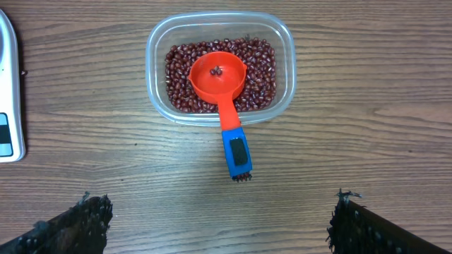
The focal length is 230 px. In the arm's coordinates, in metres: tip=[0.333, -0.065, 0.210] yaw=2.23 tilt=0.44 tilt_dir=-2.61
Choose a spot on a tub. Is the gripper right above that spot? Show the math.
Tub: pixel (159, 42)
Going straight down, the gripper lands at: (215, 152)
Error right in the picture ~ -0.063 m
Error up in the picture ~ 0.125 m
Picture right, in the arm's axes = (cos(yaw), sin(yaw)) = (cos(2.23), sin(2.23)) = (-0.612, 0.790)
Picture up, in the arm's axes = (-sin(yaw), cos(yaw)) = (-0.790, -0.612)
Move = error right * picture right + error up * picture up = -0.063 * (-0.612, 0.790) + 0.125 * (-0.790, -0.612) = (-0.060, -0.126) m
Goal = tip + move = (0.333, -0.065) + (-0.060, -0.126) = (0.273, -0.191) m
Length of the move = sqrt((-0.060)**2 + (-0.126)**2) = 0.140 m
Lined up (within 0.02 m)? 0.140 >= 0.02, so no
